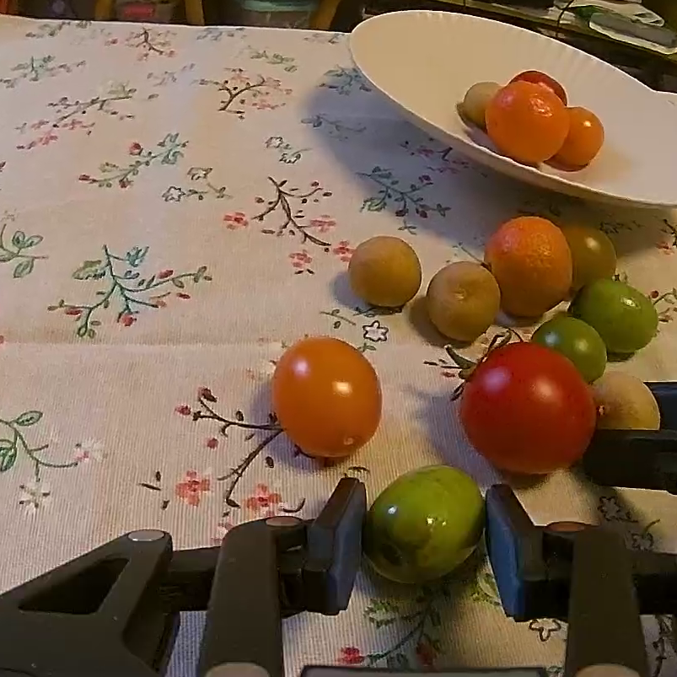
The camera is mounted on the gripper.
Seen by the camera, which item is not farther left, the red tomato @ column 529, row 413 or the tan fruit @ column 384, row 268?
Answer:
The red tomato
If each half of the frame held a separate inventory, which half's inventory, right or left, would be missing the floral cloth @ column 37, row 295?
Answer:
Right
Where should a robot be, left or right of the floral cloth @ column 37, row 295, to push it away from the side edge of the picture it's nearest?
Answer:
Left
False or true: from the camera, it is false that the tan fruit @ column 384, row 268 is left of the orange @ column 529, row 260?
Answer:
False
